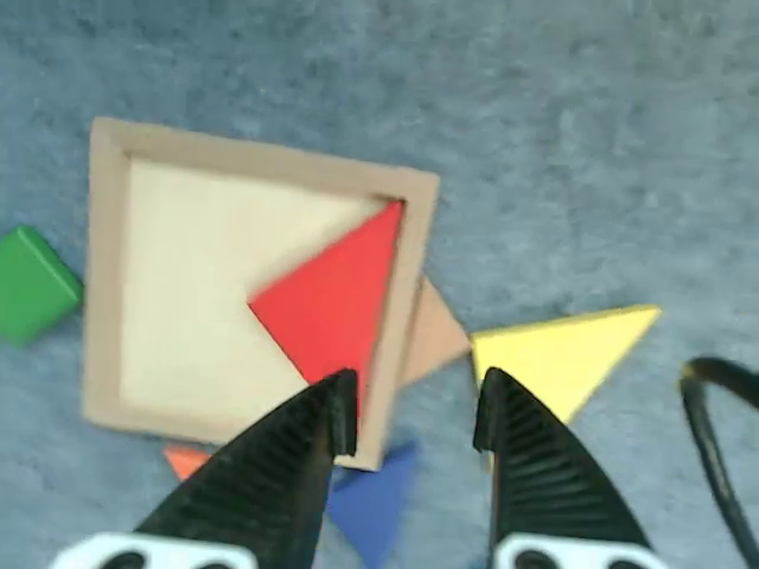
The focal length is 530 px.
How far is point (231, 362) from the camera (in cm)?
21.2
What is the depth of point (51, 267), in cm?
19.9
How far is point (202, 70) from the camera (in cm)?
18.5
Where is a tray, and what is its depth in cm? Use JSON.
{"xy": [255, 155], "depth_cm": 18.4}
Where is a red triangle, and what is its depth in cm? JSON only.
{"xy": [333, 308], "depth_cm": 19.8}
